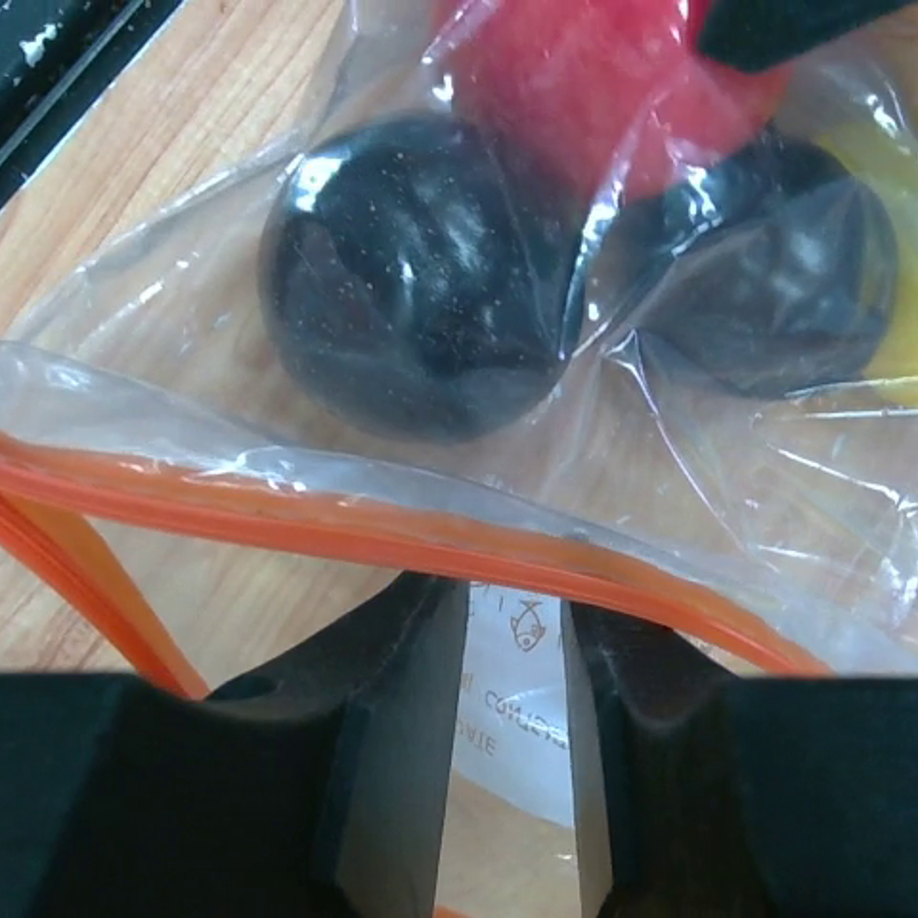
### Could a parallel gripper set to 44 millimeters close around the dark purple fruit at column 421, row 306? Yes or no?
no

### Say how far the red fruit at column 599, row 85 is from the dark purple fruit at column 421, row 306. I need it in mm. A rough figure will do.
Best guess: 58 millimeters.

